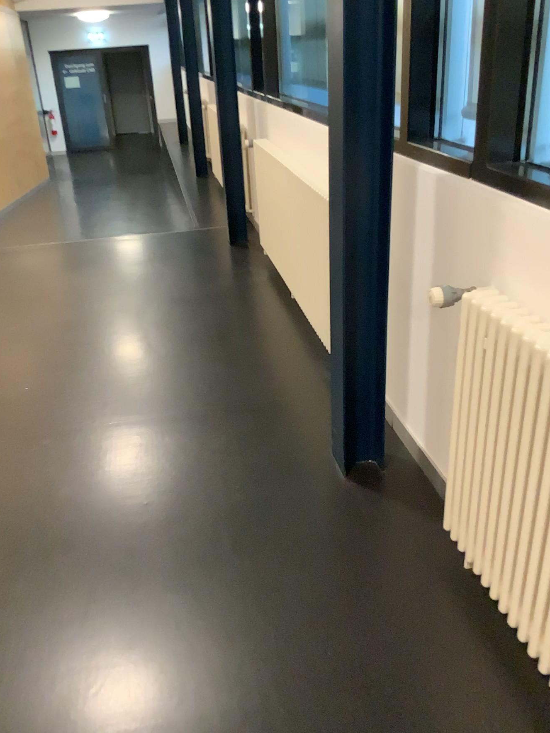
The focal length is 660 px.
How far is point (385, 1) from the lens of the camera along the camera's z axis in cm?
179

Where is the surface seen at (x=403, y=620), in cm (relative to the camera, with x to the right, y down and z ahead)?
(35, 68, 180)

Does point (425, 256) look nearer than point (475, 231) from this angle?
No

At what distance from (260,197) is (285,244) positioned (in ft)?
2.85

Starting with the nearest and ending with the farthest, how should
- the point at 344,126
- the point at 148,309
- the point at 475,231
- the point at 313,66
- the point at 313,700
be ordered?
the point at 313,700
the point at 475,231
the point at 344,126
the point at 148,309
the point at 313,66

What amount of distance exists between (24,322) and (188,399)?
1.53 meters

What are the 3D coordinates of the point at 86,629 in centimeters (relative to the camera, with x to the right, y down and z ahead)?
(-52, 72, 183)

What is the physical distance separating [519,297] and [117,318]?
2759mm

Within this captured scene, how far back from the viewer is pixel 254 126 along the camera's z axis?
463cm

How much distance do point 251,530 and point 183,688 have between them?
60 centimetres

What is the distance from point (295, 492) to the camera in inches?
91.6

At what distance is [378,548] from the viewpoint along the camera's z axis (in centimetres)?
205

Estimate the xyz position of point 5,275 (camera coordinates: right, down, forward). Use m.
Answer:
(-1.96, -0.66, 4.75)

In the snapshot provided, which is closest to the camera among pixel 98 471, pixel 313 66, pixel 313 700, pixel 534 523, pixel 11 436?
pixel 534 523

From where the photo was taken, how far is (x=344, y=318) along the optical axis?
7.22 ft

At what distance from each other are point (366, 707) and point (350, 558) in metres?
0.50

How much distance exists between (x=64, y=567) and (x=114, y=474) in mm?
478

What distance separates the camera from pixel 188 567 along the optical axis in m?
2.02

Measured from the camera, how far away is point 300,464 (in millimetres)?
2464

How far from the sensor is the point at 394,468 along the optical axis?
2411 millimetres

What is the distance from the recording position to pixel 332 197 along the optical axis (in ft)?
6.96

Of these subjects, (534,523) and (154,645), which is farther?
(154,645)

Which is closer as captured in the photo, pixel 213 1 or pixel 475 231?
pixel 475 231
